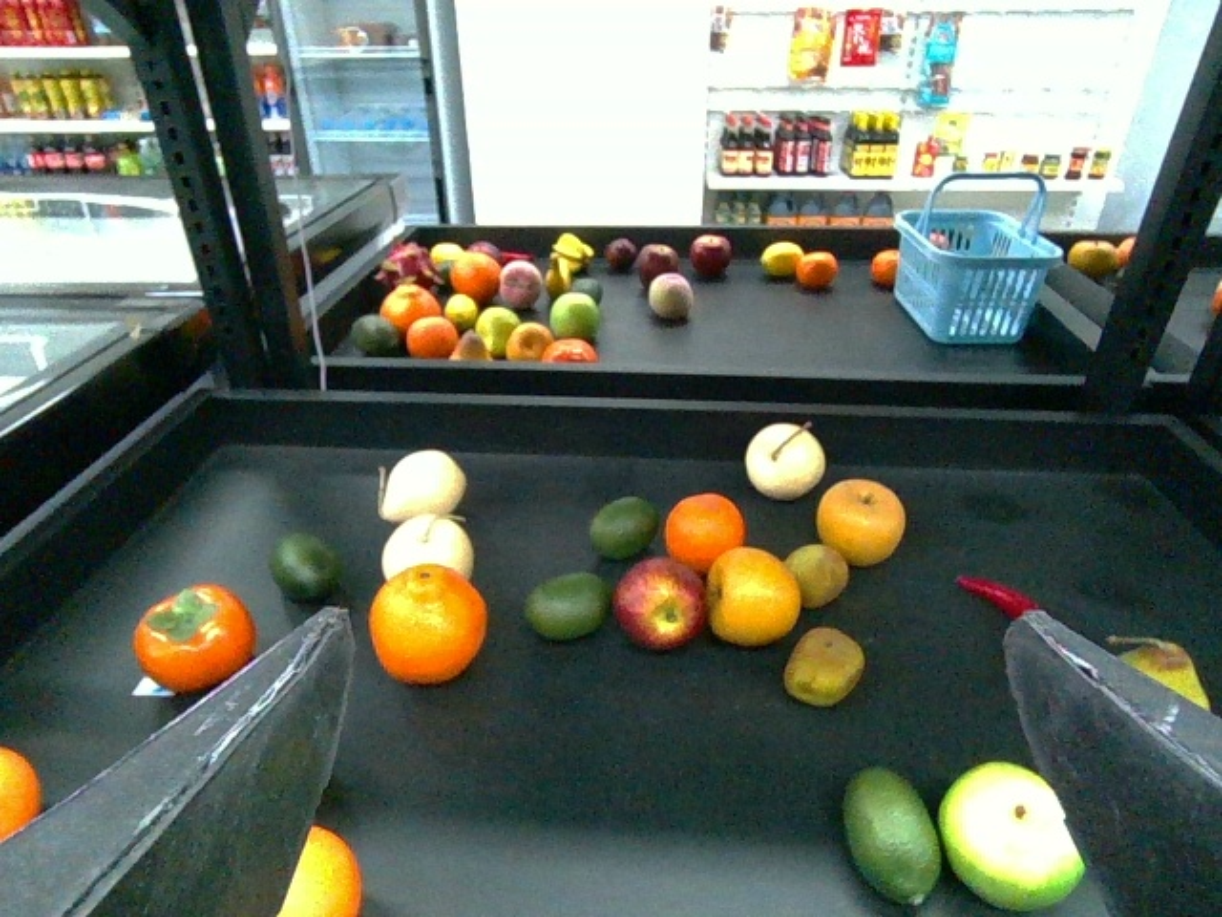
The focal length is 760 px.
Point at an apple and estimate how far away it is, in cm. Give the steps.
Pixel: (659, 604)
Endpoints: (629, 637), (694, 572)
Size in the image = sqrt((694 - 629)^2 + (637 - 572)^2) = 92 px
Real size ≈ 8.1 cm
Distance from the camera = focal length * real size / size in the image = 760 * 8.1 / 92 = 66.9 cm
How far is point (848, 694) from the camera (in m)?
0.633
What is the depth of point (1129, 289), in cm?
91.9
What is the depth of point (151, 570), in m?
0.792
